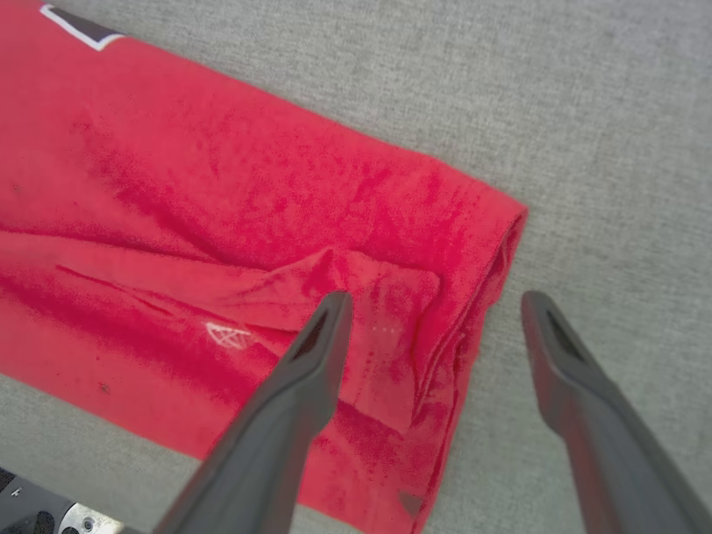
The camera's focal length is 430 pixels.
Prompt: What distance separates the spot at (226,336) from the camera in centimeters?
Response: 15.6 centimeters

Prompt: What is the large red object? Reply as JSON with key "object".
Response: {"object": "folded red cloth"}

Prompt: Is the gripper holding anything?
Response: No, it's empty.

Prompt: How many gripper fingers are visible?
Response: Two gripper fingers are visible.

